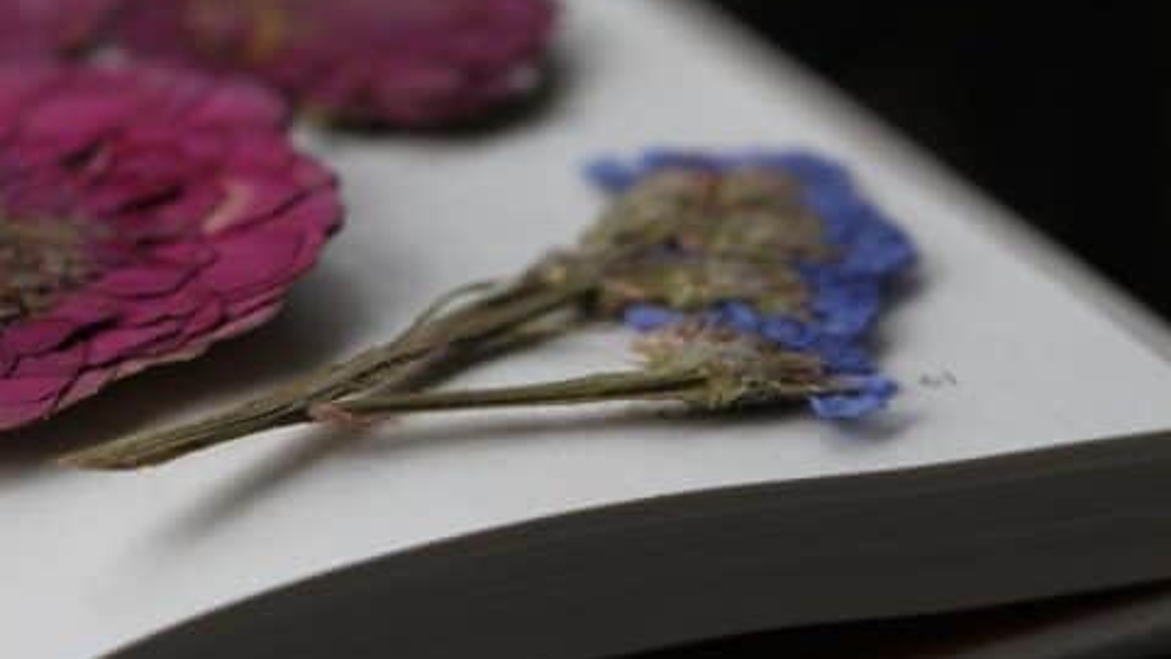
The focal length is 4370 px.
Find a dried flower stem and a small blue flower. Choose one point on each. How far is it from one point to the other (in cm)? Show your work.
Dried flower stem: at (364, 369), depth ~ 30.4 cm
Small blue flower: at (828, 208), depth ~ 33.0 cm
Gap across the image ~ 3.9 cm
Depth gap = 33.0 - 30.4 = 2.6 cm
Distance = sqrt(gap across the image**2 + depth gap**2) = sqrt(3.9**2 + 2.6**2) = 4.7 cm
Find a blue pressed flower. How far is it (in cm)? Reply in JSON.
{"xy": [647, 264], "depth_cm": 32.1}
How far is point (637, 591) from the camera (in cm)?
29.8
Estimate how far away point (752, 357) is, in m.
0.306
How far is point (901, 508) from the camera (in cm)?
30.1
